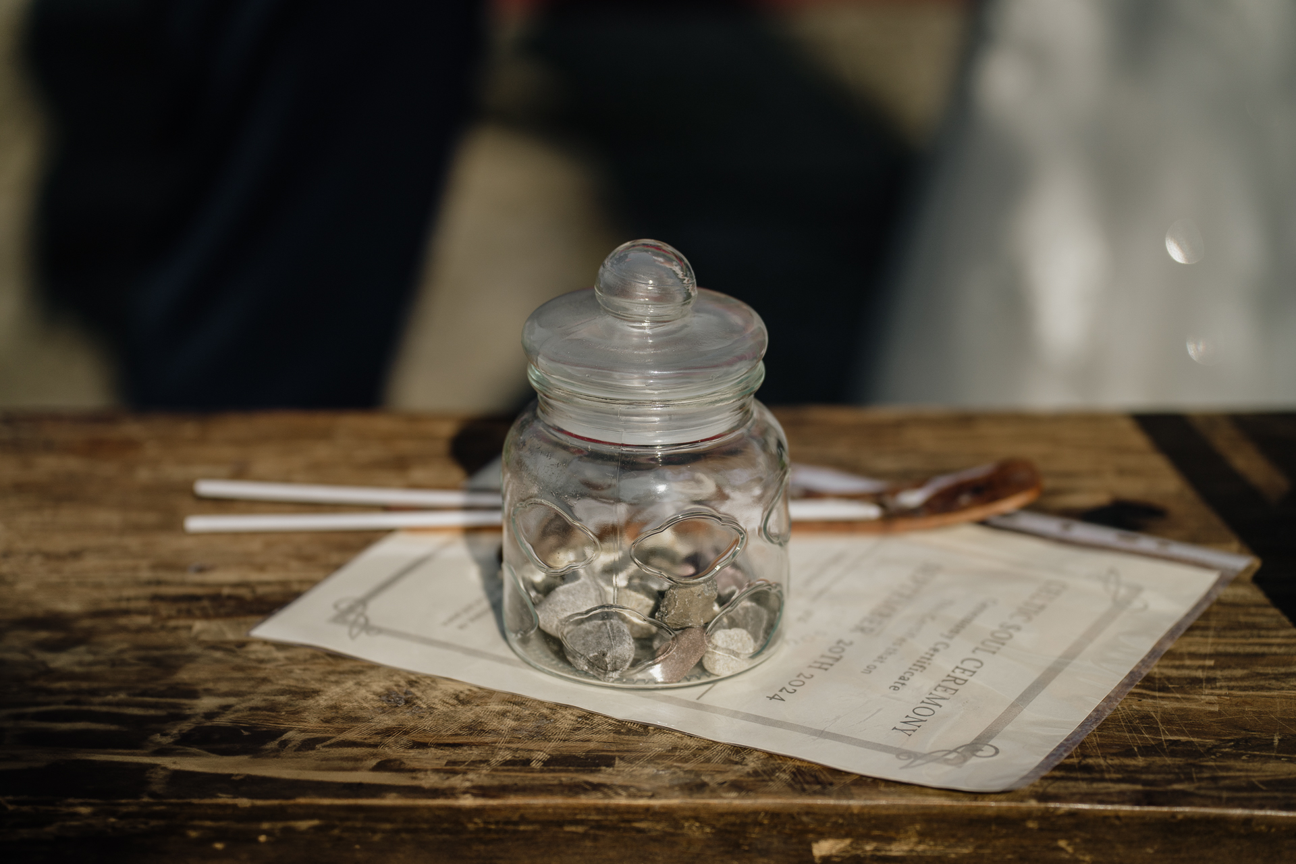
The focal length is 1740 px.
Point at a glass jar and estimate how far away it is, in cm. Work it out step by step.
Position in the image: (647, 484)
Opposite edges: (643, 687), (647, 239)
Size in the image = √((647 - 643)² + (687 - 239)²) = 448 px
Actual size ≈ 14.9 cm
Distance = focal length · actual size / size in the image = 1740 · 14.9 / 448 = 57.9 cm
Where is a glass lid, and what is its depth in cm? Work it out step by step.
Position in the image: (644, 333)
Opposite edges: (522, 333), (766, 335)
Size in the image = √((766 - 522)² + (335 - 333)²) = 244 px
Actual size ≈ 8.0 cm
Distance = focal length · actual size / size in the image = 1740 · 8.0 / 244 = 57.0 cm
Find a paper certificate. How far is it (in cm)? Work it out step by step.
Position in the image: (844, 658)
Opposite edges: (260, 627), (1155, 658)
Size in the image = √((1155 - 260)² + (658 - 627)²) = 896 px
Actual size ≈ 31.7 cm
Distance = focal length · actual size / size in the image = 1740 · 31.7 / 896 = 61.6 cm
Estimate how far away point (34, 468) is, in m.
0.780
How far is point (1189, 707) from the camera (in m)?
0.576
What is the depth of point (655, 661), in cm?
57.6
